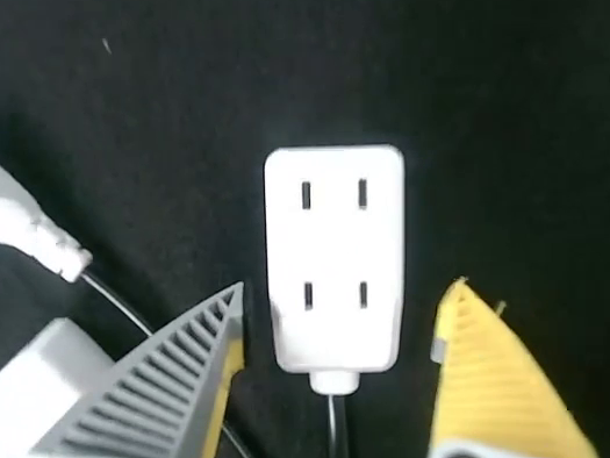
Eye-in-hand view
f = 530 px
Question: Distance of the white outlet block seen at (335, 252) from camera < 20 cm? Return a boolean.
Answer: true

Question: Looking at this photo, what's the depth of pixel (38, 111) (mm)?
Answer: 130

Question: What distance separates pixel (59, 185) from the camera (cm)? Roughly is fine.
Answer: 13

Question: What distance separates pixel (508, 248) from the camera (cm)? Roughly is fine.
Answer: 14

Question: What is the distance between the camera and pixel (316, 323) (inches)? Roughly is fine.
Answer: 5

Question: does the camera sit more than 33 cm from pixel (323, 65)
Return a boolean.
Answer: false

